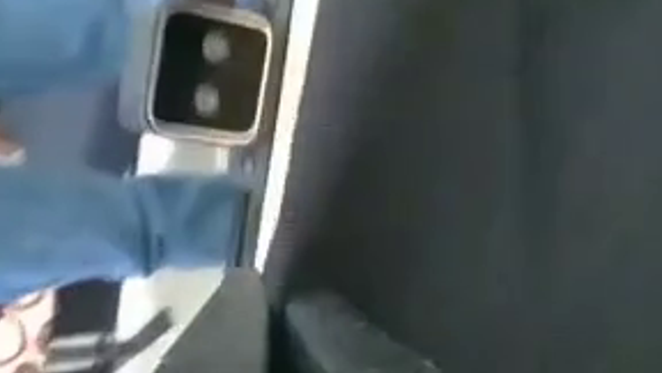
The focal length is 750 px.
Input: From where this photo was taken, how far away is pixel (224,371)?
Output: 7.1cm
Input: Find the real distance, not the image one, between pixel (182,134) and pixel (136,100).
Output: 1.9cm
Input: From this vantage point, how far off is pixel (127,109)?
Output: 24.3cm
